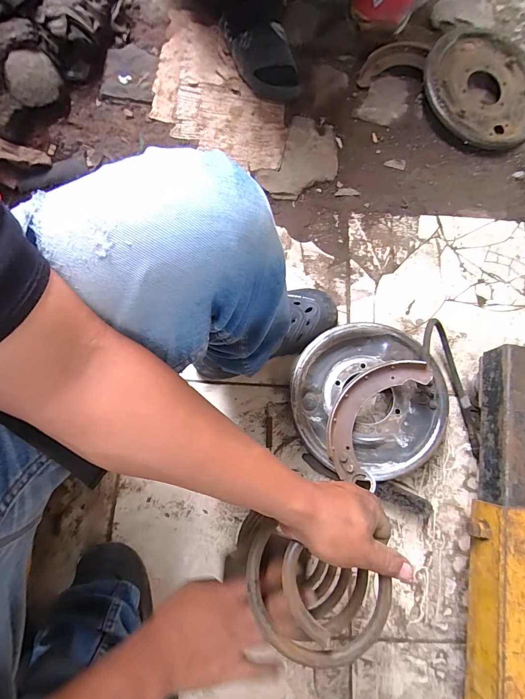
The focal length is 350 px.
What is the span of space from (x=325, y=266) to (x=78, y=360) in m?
0.594

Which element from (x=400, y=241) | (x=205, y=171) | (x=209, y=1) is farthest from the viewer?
(x=209, y=1)

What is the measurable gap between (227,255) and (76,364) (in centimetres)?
11.6

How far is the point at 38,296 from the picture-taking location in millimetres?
203

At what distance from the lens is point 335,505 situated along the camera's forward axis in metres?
0.306

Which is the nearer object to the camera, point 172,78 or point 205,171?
point 205,171

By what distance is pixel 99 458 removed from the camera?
24.7cm

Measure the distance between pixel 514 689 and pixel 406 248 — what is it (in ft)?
2.298

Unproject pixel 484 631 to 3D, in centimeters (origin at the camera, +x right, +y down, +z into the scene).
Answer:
(28.7, 36.5, 44.9)

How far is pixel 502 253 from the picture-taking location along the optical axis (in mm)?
734

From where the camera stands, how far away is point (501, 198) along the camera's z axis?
75.9cm

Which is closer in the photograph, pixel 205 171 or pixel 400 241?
pixel 205 171

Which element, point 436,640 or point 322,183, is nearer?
point 436,640

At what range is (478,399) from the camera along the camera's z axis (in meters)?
0.562

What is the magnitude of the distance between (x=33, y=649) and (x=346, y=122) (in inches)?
42.10

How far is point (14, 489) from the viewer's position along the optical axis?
30.3 centimetres

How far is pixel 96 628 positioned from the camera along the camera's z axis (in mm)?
439

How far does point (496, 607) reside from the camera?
0.434m

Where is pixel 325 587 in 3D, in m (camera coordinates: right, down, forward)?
(0.085, 0.318, 0.470)

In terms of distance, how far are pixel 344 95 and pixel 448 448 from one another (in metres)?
0.806

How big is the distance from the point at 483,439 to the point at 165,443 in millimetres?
500

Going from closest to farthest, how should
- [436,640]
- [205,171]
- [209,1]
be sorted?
[205,171]
[436,640]
[209,1]

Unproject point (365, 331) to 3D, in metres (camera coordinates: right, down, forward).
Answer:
(0.190, -0.033, 0.647)
